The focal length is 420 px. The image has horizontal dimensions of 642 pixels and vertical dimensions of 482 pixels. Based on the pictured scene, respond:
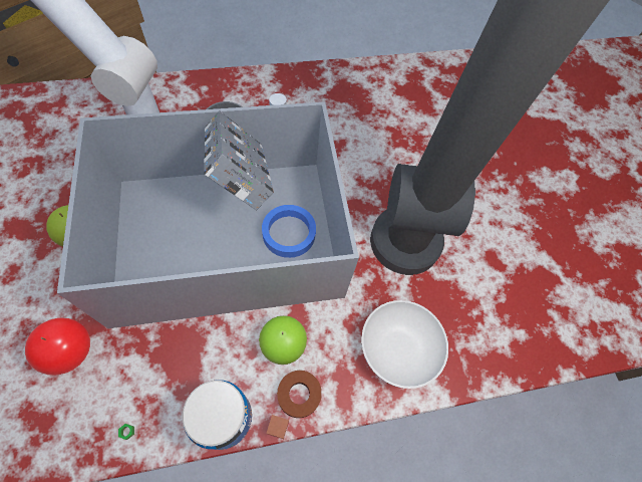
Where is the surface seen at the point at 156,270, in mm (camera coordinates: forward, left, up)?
(735, 290, -52)

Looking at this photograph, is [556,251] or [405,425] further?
[405,425]

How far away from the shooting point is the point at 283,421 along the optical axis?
61.6 centimetres

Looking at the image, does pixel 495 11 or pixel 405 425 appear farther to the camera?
pixel 405 425

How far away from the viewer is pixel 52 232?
0.695 metres

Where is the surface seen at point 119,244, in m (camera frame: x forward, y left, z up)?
(0.754, 0.365, -0.006)

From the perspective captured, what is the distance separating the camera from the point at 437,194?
0.573m

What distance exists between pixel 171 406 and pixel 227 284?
0.217 metres

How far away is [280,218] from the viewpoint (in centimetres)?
80.1

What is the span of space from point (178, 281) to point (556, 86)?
3.291 ft

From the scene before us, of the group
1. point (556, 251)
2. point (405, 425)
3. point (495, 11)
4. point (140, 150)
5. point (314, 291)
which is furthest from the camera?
point (405, 425)

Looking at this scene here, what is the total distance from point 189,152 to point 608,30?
2.555 m

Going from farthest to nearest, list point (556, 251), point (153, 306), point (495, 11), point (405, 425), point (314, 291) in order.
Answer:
point (405, 425)
point (556, 251)
point (314, 291)
point (153, 306)
point (495, 11)

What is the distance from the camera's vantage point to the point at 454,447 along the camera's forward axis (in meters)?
1.269

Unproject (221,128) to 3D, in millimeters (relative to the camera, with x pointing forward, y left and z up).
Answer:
(632, 152, 172)

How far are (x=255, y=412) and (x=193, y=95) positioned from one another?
0.684 m

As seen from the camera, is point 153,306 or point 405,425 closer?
point 153,306

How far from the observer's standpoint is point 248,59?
6.499 feet

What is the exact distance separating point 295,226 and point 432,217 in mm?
278

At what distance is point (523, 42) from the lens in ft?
1.141

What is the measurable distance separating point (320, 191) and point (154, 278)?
0.388 meters

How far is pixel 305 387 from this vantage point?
665 mm

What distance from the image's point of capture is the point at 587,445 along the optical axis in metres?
1.297
